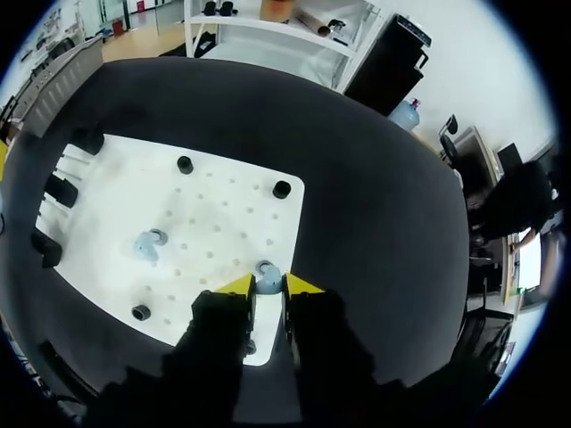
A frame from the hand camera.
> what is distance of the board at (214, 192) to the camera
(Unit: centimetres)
14.4
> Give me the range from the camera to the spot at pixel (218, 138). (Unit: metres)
0.165
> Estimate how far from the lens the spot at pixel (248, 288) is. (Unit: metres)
0.091
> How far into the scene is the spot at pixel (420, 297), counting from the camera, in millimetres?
156
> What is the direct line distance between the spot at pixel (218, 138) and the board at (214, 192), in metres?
0.057
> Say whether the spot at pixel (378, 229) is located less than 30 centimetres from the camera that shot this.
Yes
